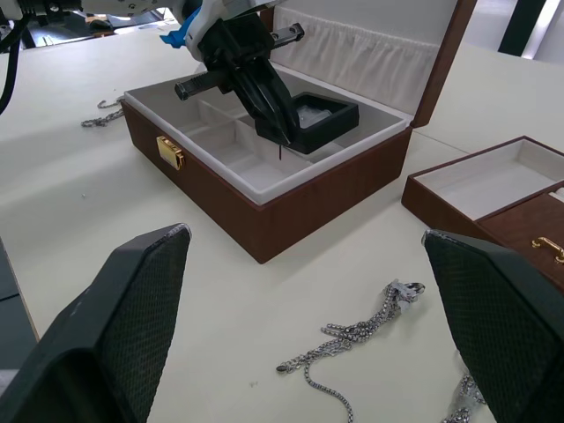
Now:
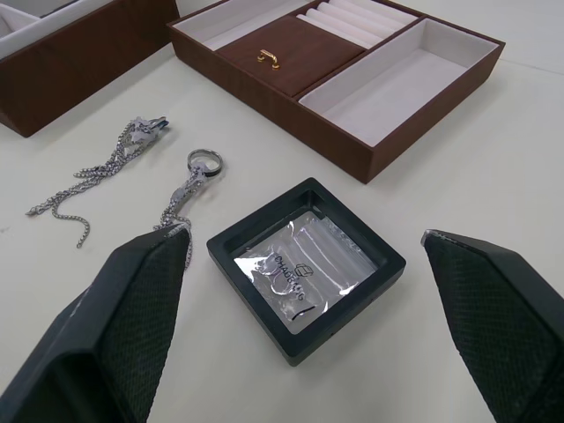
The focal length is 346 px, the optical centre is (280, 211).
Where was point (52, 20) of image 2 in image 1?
[321, 165]
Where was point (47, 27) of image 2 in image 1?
[317, 170]
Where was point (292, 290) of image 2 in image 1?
out of view
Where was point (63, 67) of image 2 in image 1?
[315, 203]
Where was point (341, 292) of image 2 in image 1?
out of view
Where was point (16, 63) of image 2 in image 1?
[289, 199]
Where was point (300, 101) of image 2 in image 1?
out of view
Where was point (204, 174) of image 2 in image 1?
hidden
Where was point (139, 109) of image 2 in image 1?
[376, 259]
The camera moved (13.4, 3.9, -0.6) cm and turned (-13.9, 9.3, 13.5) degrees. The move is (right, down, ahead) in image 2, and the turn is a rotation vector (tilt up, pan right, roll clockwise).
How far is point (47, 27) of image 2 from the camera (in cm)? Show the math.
Match in image 1: (317, 170)
Lens distortion: small
With the camera's turn undone = (317, 170) rotated by (13.9, -9.3, -13.5) degrees = (240, 80)
Parallax in x = 240 - 47 = 193 px
Pixels from centre = 240 - 280 = -40 px
Depth = (focal length × move right - pixels from centre × move ahead) / parallax = (346 × 13.4 - (-40) × (-0.6)) / 193 = (4636.4 - 24) / 193 = 4612.4 / 193 = 23.9 cm
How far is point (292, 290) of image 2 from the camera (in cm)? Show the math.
Match in image 1: out of view, so can't triangulate
Estimated depth ≈ 16.2 cm
